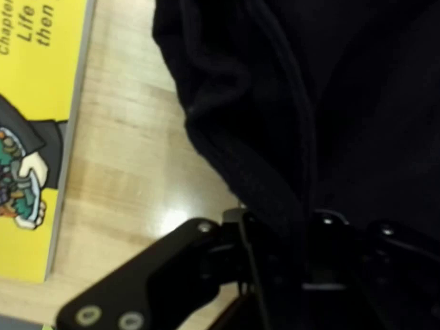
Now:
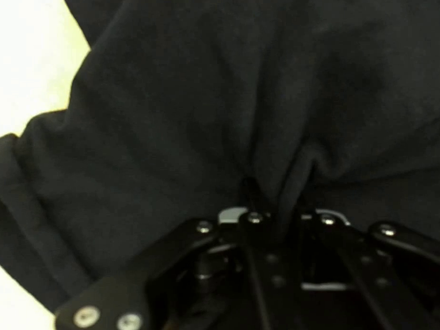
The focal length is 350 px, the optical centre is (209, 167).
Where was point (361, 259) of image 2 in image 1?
on the gripper
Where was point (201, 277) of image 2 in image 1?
on the gripper
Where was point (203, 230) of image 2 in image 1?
on the gripper
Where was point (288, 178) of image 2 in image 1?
moved
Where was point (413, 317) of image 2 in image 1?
on the gripper
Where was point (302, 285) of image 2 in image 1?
on the gripper
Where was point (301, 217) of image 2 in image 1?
on the gripper
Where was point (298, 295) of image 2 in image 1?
on the gripper
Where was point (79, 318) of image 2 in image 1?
on the gripper
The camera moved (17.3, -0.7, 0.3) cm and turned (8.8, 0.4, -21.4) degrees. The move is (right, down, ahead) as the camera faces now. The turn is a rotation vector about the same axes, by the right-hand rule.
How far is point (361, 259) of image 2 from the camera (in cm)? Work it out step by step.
In image 1: it moves with the camera, so can't triangulate
Depth by eye ~ 9.8 cm
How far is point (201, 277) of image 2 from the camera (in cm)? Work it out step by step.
In image 1: it moves with the camera, so can't triangulate
Depth by eye ~ 12.2 cm
